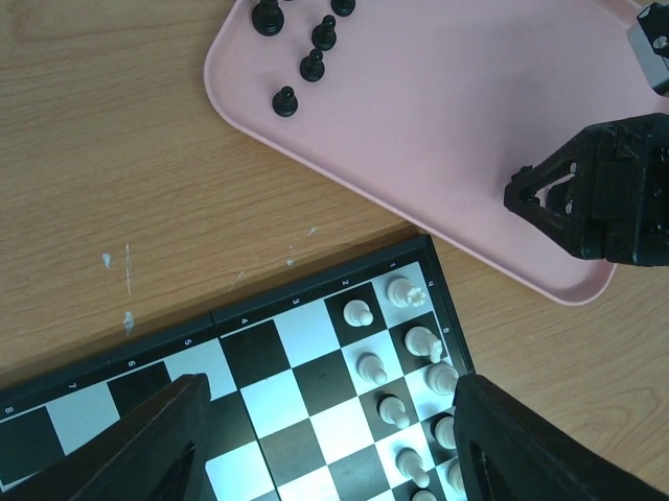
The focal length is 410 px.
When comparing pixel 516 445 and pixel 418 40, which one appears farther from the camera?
pixel 418 40

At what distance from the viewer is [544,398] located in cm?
29.4

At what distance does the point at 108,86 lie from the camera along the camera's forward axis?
9.31 inches

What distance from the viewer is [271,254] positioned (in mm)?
255

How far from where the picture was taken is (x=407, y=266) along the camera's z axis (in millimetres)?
255

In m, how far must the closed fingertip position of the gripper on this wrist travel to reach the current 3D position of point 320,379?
0.155

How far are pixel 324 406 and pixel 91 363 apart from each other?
133 mm

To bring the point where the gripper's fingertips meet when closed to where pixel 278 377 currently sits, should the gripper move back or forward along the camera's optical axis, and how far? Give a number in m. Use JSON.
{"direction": "forward", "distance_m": 0.144}

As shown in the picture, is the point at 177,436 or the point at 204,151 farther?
the point at 204,151

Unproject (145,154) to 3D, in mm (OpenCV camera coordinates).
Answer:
(-109, -58, 241)

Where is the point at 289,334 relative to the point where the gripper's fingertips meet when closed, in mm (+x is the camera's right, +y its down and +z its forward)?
(-25, 14, 146)

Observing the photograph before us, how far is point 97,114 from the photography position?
0.772ft

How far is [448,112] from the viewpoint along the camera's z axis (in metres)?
0.277

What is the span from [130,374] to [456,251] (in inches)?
8.48

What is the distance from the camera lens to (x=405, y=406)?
254 mm

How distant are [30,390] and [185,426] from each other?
0.191 metres

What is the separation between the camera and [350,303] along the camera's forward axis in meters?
0.244

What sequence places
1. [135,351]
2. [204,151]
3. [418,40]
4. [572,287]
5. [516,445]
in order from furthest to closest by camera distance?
1. [572,287]
2. [418,40]
3. [204,151]
4. [135,351]
5. [516,445]

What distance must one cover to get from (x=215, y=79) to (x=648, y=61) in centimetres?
22.7

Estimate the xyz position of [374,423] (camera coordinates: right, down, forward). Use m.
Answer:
(0.027, 0.105, 0.250)

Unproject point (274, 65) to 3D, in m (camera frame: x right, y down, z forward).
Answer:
(-0.035, -0.116, 0.253)

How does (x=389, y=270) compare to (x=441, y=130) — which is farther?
(x=441, y=130)

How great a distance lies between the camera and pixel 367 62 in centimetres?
26.5

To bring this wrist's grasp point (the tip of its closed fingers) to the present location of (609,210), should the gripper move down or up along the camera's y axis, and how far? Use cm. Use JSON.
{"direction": "up", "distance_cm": 5.4}

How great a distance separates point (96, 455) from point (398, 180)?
0.238 m

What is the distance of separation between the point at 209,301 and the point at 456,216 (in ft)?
0.558

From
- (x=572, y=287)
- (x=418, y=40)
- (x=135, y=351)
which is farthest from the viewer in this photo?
(x=572, y=287)
